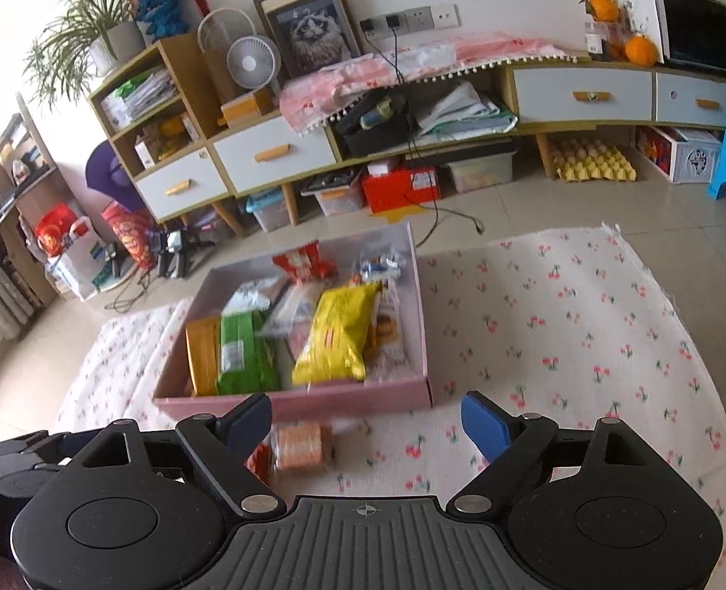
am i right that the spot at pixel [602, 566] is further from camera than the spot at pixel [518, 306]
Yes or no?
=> no
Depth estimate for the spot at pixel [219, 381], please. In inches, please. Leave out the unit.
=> 11.3
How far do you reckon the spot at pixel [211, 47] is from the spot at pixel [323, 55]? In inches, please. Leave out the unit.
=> 15.6
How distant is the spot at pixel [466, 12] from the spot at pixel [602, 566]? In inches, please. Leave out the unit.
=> 52.1
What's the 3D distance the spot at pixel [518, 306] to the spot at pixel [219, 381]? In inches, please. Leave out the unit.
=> 10.8
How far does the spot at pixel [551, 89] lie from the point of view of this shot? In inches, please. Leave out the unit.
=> 31.1
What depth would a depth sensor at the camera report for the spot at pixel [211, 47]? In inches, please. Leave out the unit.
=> 38.0
